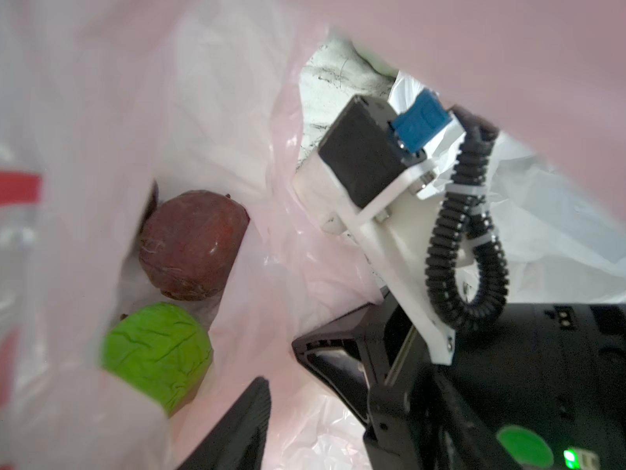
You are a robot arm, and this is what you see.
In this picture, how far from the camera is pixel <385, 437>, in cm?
~8.2 cm
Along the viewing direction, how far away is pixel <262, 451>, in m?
~0.088 m
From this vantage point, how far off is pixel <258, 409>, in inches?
~3.3 in
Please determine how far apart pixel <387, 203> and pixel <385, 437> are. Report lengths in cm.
~7.1 cm
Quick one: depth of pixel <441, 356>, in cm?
~8.5 cm
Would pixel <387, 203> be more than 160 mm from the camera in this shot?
no
